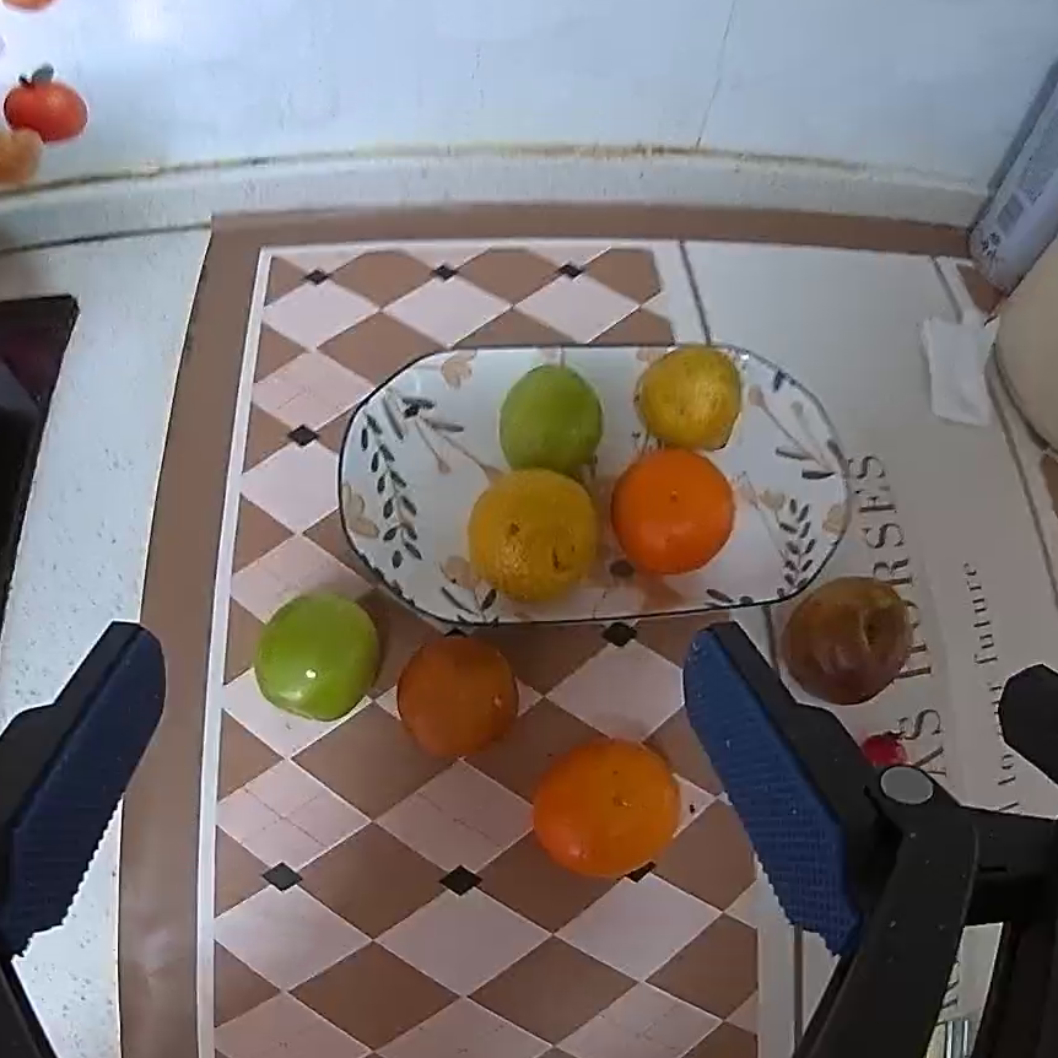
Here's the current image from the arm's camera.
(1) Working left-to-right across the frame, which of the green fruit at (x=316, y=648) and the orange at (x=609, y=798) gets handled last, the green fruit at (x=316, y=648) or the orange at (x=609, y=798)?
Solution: The orange
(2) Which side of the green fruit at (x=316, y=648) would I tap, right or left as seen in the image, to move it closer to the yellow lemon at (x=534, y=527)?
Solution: Left
